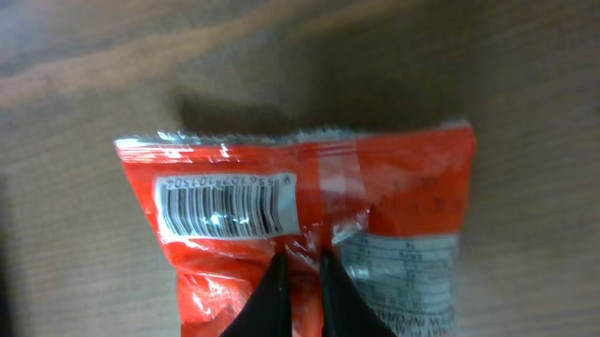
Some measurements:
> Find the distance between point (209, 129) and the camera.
around 11.5 cm
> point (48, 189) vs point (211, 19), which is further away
point (48, 189)
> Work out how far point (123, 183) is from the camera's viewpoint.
around 12.5 cm
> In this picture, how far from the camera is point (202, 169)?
around 9.7 cm
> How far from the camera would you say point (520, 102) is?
around 9.7 cm
